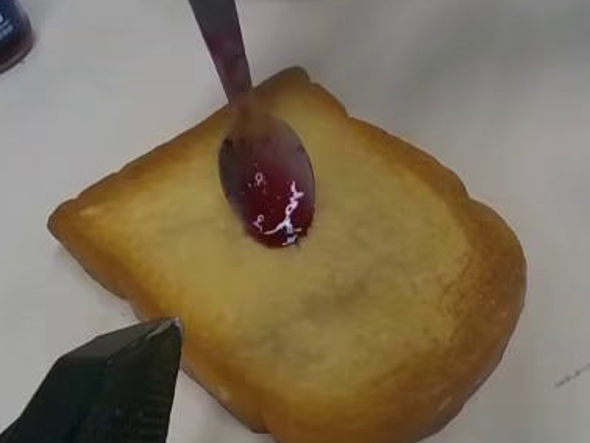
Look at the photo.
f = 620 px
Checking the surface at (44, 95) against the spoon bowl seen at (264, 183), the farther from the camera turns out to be the surface at (44, 95).
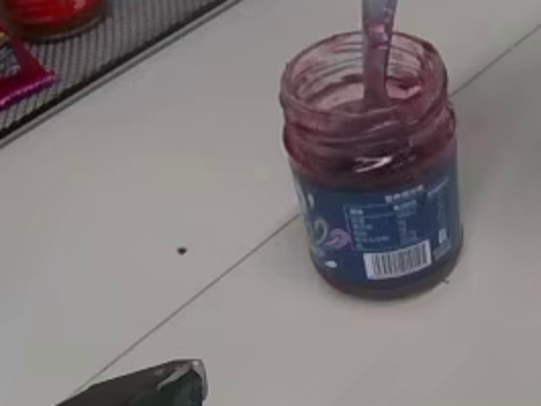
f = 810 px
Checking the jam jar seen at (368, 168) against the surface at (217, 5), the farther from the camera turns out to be the surface at (217, 5).
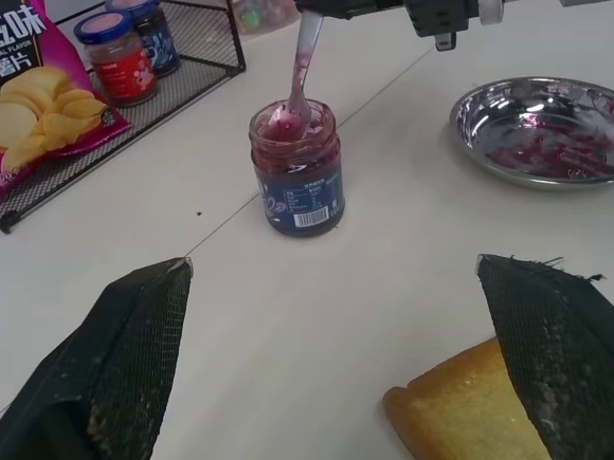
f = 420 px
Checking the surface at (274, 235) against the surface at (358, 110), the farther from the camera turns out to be the surface at (358, 110).
